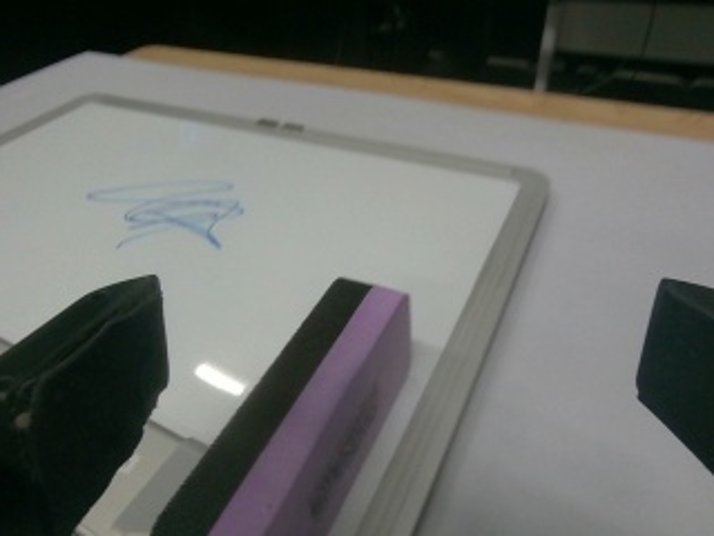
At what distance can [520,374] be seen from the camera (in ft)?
0.71

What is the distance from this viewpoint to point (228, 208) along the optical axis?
316 mm

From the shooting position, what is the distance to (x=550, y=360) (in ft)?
0.72

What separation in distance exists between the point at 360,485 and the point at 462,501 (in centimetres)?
3.8

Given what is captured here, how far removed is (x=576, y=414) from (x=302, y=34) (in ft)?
6.13

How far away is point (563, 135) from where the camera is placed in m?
0.37

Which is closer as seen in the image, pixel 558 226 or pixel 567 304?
pixel 567 304

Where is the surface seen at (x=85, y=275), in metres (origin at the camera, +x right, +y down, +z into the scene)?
(-0.157, 0.005, 0.278)

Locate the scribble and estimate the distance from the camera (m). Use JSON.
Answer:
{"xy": [163, 211], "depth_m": 0.320}

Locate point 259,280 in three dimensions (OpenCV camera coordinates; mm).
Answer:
(-53, 7, 264)

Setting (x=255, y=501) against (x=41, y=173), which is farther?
(x=41, y=173)

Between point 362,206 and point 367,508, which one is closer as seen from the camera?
point 367,508

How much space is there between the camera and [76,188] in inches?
13.76

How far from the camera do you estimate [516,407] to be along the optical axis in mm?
205

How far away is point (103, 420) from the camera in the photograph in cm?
6.7

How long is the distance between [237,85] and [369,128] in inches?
7.06

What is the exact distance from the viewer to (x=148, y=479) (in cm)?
18.4

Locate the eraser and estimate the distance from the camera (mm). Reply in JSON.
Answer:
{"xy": [311, 429], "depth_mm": 139}

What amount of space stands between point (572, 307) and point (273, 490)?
0.586 ft
